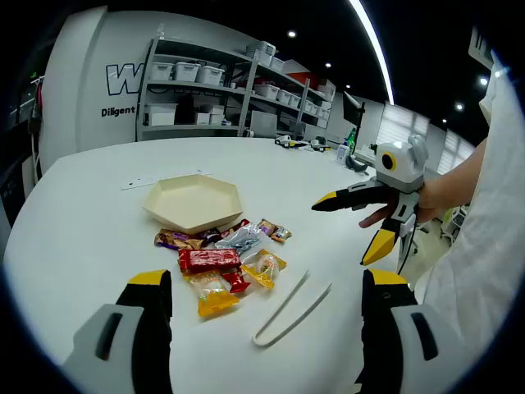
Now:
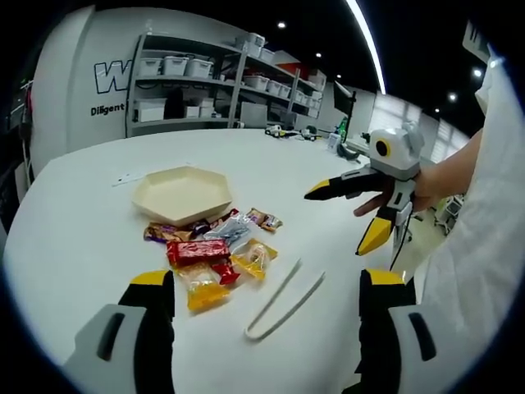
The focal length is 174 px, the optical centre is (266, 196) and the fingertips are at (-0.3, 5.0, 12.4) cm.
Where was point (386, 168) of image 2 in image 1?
[391, 181]
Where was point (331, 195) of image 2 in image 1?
[338, 207]
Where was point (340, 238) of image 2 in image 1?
[346, 249]
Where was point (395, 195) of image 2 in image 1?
[400, 207]
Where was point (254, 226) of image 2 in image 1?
[265, 236]
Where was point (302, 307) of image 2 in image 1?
[309, 316]
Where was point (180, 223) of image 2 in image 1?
[191, 231]
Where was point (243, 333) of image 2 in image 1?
[250, 340]
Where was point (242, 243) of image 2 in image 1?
[252, 253]
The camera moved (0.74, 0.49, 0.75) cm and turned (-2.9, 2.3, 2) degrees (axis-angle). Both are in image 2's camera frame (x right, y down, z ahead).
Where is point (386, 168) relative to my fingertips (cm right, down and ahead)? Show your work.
Match in image 1: (391, 181)
Lens distortion: too large to triangulate
Estimated depth ≈ 20.4 cm
Right of the camera ≈ 17.4 cm
Down from the camera ≈ -4.0 cm
From the fingertips = (right, down, depth) - fingertips = (17.4, -4.0, 20.4) - (-0.3, 5.0, 12.4) = (17.7, -9.0, 8.0) cm
Between the fingers? no
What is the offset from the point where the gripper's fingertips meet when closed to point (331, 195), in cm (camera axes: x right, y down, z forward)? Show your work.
Match in image 1: (338, 207)
Lens distortion: small
Without the rotation = (338, 207) rotated by (2.9, -2.3, -2) degrees = (330, 196)
Shift in x = 330 - 331 = -1 px, too small to triangulate
Estimated depth ≈ 23.6 cm
Right of the camera ≈ 9.4 cm
Down from the camera ≈ -0.1 cm
From the fingertips = (right, down, depth) - fingertips = (9.4, -0.1, 23.6) - (-0.3, 5.0, 12.4) = (9.7, -5.1, 11.2) cm
Between the fingers? no
